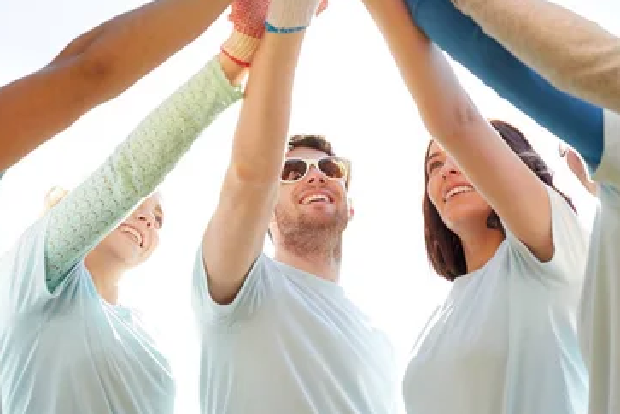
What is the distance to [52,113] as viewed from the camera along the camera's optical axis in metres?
2.75

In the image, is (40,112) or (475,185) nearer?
(40,112)

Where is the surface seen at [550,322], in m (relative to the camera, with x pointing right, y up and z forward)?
(0.88, -0.42, 3.46)

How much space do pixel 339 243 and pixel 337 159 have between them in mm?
470

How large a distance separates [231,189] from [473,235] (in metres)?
1.06

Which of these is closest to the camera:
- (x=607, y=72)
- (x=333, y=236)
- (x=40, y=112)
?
(x=607, y=72)

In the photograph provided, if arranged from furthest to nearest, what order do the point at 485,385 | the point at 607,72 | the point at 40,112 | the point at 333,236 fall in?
the point at 333,236
the point at 485,385
the point at 40,112
the point at 607,72

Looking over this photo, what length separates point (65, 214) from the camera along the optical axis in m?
3.92

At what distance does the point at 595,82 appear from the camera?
229 centimetres

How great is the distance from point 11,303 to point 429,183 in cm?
191

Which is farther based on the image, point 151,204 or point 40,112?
point 151,204

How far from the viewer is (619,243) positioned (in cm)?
243

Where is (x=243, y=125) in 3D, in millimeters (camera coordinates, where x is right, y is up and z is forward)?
(-285, 348, 4030)

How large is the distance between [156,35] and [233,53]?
1.13m

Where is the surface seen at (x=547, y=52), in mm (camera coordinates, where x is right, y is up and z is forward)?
(615, 400, 2411)

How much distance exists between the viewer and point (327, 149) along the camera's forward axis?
4986 mm

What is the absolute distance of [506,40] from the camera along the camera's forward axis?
102 inches

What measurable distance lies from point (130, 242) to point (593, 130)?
111 inches

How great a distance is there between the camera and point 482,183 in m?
3.49

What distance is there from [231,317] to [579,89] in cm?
209

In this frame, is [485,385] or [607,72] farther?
[485,385]

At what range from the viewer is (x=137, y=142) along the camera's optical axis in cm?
391

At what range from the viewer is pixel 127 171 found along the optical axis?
12.6 ft
